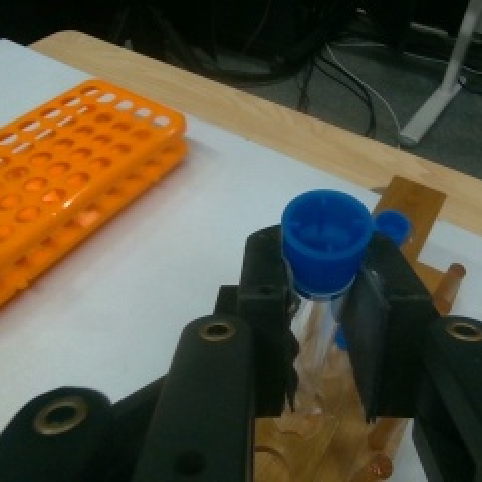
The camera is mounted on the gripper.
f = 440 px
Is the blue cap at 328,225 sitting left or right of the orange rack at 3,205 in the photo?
right
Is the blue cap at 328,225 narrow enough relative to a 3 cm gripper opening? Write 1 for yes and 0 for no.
1
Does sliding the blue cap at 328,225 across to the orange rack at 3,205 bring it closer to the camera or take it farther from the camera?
farther
